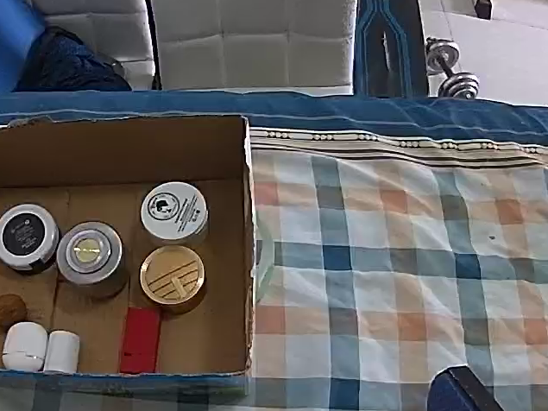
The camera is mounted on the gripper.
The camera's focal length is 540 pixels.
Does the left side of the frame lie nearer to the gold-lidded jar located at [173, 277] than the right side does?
Yes
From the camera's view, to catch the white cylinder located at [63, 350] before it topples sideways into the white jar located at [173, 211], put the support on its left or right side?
Right
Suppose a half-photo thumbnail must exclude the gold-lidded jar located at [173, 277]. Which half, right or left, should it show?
Right
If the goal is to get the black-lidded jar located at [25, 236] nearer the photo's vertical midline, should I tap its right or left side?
Left
